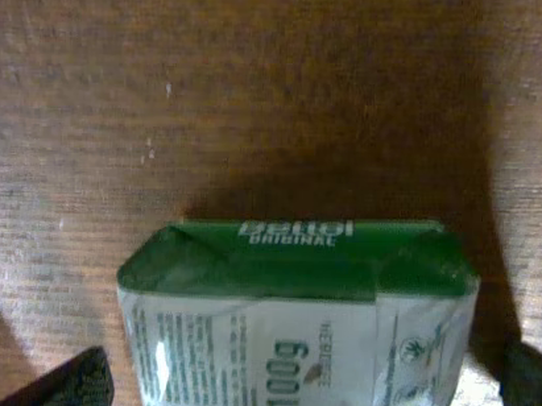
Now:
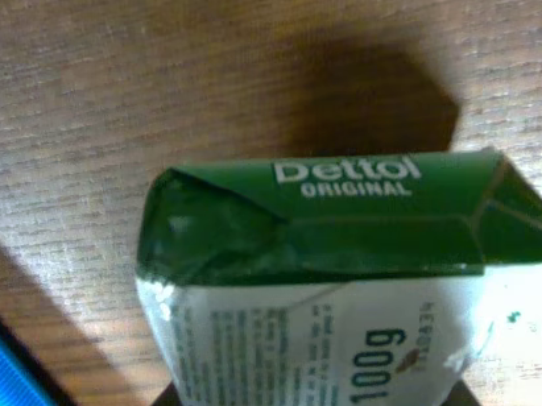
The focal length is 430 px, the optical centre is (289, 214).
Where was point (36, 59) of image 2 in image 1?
[115, 202]
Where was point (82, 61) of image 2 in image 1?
[154, 212]
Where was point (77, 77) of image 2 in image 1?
[145, 222]
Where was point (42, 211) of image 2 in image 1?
[71, 316]
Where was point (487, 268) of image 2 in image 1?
moved
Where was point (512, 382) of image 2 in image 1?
out of view
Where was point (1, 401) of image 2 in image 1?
out of view
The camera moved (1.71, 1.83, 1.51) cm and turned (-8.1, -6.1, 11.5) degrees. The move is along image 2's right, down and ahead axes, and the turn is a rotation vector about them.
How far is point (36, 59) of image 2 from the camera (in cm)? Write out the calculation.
Match in image 1: (115, 202)
Lens distortion: small
Corrected for the turn = (115, 202) rotated by (8.1, 6.1, -11.5) degrees = (160, 172)
Disparity in x = 160 - 36 = 124 px
Pixels from centre = 160 - 289 = -129 px
Depth = (focal length · move right - pixels from centre · move ahead) / disparity = (430 · 1.71 - (-129) · 1.51) / 124 = (735.3 - (-194.79)) / 124 = 930.09 / 124 = 7.5 cm
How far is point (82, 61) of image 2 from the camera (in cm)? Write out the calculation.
Match in image 1: (154, 212)
Lens distortion: small
Corrected for the turn = (154, 212) rotated by (8.1, 6.1, -11.5) degrees = (198, 174)
Disparity in x = 198 - 82 = 116 px
Pixels from centre = 198 - 289 = -91 px
Depth = (focal length · move right - pixels from centre · move ahead) / disparity = (430 · 1.71 - (-91) · 1.51) / 116 = (735.3 - (-137.41)) / 116 = 872.71 / 116 = 7.5 cm
